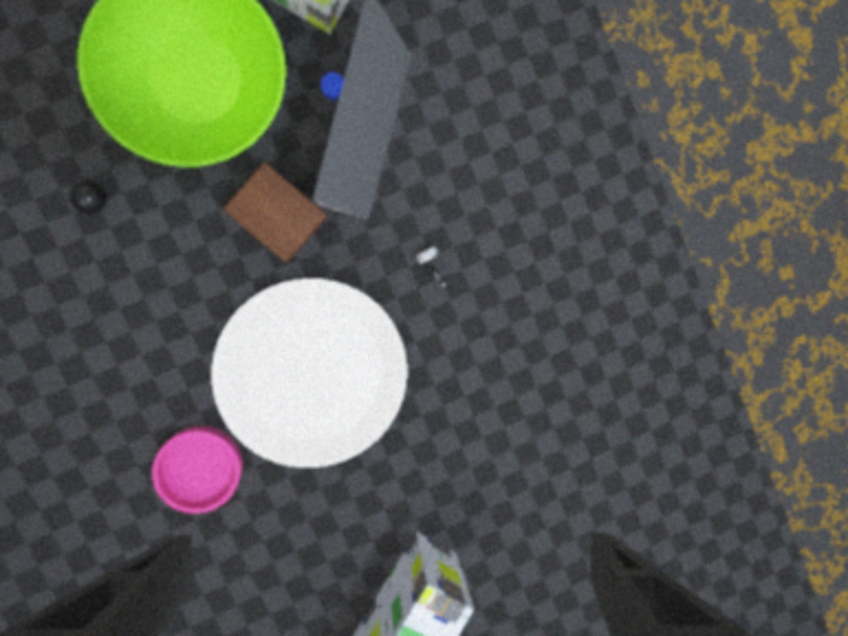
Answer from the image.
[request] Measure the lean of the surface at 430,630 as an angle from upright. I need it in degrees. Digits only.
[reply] 90
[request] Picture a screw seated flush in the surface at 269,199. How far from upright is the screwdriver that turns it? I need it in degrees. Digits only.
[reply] 0
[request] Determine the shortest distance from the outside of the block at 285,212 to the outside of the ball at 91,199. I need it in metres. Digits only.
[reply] 0.089
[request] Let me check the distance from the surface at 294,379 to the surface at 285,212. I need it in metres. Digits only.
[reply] 0.140
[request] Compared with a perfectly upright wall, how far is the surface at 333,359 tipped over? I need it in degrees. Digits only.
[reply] 90
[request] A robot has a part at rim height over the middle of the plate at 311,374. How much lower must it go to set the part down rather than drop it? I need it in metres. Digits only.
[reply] 0.009
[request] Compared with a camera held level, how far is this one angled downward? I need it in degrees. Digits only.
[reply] 80
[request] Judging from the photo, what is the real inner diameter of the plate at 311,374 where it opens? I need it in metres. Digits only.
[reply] 0.151
